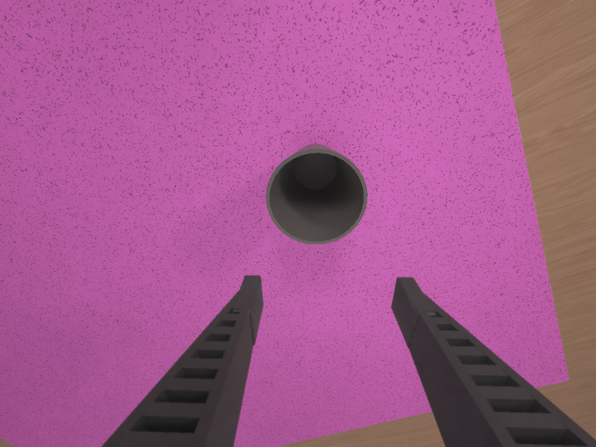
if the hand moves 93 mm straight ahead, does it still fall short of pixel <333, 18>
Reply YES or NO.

YES

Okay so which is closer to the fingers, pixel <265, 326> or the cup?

the cup

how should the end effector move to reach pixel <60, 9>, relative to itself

left by 256 mm / up by 165 mm / forward by 216 mm

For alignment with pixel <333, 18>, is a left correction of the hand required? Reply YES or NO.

NO

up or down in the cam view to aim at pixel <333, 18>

up

